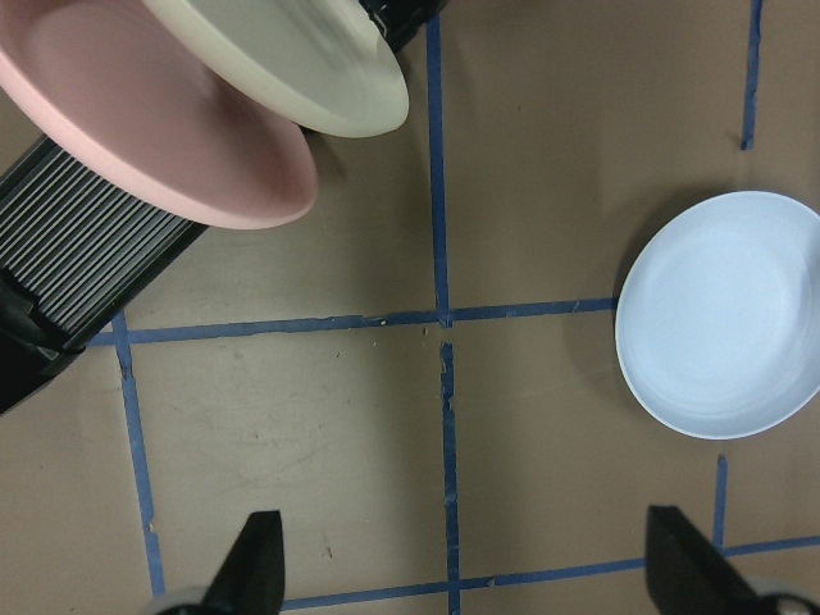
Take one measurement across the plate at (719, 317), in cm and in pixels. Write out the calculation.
Actual span ≈ 19.8 cm
Edge pixels: (718, 196), (718, 438)
Apparent span = 438 - 196 = 242 px
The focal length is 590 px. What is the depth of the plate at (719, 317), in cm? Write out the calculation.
Depth = focal length · actual span / apparent span = 590 · 19.8 / 242 = 48.3 cm
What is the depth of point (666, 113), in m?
0.454
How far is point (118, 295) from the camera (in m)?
0.422
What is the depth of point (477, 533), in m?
0.507
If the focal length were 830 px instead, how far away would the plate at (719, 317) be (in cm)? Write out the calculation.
Depth = focal length · actual span / apparent span = 830 · 19.8 / 242 = 67.9 cm
